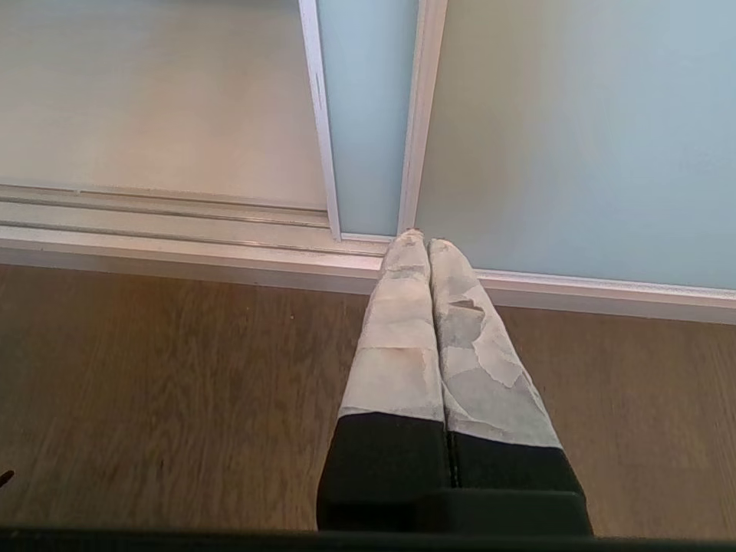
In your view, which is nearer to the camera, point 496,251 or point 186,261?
point 496,251

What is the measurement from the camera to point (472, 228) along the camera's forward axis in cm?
59.4

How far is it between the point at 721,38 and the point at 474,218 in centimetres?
28.1

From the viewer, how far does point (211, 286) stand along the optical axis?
2.509 ft

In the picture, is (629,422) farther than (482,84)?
Yes

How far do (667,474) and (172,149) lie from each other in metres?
0.86

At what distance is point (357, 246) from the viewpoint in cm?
71.5

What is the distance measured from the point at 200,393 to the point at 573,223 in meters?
0.54

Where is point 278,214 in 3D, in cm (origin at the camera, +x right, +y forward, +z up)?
(-13.2, 74.0, 9.2)

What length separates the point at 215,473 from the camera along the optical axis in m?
0.65

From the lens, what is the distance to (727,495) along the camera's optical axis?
2.095ft

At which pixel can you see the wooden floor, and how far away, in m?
(114, 367), 0.711 m

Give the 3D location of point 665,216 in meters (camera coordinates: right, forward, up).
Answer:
(0.329, 0.537, 0.066)

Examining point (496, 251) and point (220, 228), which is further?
point (220, 228)

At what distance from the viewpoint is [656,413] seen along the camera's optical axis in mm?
682

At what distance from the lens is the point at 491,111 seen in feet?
1.40

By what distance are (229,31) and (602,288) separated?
77.4 cm

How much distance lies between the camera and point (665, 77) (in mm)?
378
